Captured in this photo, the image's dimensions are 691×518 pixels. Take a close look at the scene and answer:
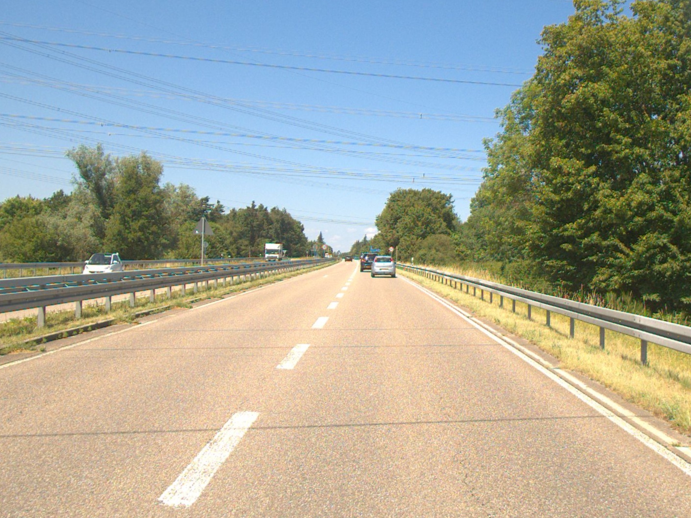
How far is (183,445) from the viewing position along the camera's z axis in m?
6.43

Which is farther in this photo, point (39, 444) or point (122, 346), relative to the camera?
point (122, 346)

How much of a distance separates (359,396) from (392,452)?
2.44 metres

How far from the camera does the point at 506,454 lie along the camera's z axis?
6.01m

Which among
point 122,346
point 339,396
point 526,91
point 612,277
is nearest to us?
point 339,396

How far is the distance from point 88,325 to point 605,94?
16704 mm

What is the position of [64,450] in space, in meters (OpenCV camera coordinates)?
(-2.19, 1.43, 6.34)

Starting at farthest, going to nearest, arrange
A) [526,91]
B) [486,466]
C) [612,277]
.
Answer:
[526,91] → [612,277] → [486,466]

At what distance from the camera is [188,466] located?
18.9 feet

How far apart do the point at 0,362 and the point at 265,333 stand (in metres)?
5.24

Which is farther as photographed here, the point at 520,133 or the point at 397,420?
the point at 520,133

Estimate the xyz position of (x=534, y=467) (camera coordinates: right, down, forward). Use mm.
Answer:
(1375, 1447, 5658)

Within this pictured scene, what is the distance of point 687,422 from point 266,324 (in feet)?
37.3

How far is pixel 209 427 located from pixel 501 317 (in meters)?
12.1

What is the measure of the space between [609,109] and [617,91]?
2.35ft

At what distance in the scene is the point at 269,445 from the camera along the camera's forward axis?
254 inches

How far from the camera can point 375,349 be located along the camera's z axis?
1288cm

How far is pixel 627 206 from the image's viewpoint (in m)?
24.0

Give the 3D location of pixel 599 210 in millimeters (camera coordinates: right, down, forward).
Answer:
(8053, -1477, 24517)

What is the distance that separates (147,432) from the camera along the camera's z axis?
6.86 m

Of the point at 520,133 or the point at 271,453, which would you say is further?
the point at 520,133

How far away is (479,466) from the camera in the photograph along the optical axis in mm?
5772

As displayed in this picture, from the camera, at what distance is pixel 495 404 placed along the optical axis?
26.8 feet
